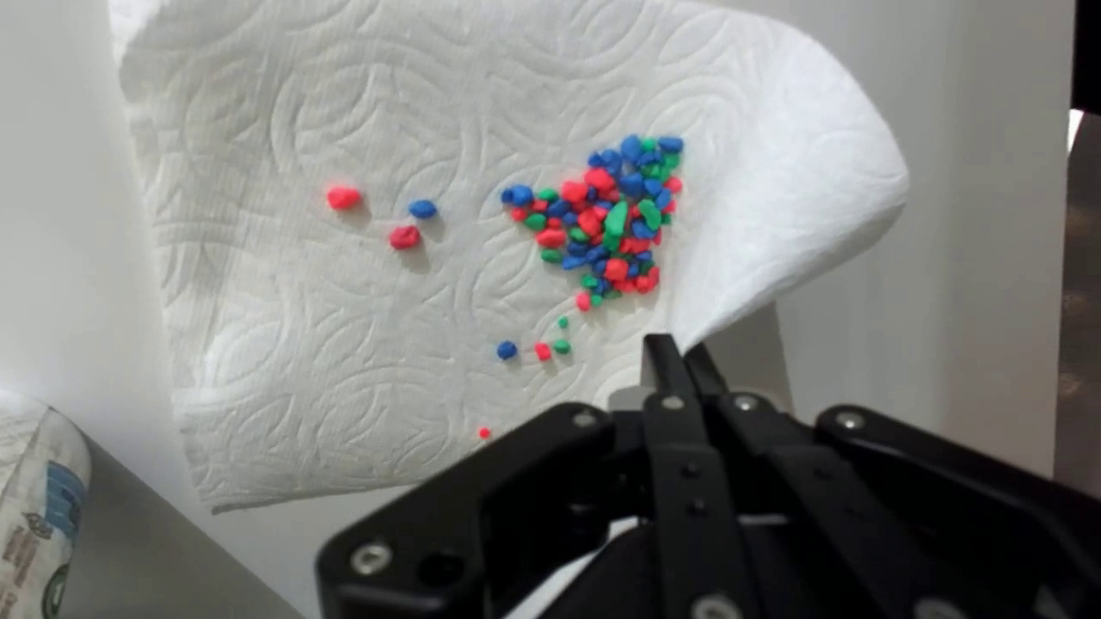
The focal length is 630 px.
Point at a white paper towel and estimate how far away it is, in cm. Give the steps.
Location: (441, 100)
Edge pixels: (157, 256), (899, 153)
Size in the image = √((899 - 157)² + (256 - 153)²) = 749 px
Physical size ≈ 19.9 cm
Depth = focal length · physical size / size in the image = 630 · 19.9 / 749 = 16.7 cm
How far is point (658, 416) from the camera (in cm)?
12.2
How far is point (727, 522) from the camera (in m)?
0.086
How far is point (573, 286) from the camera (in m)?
0.209
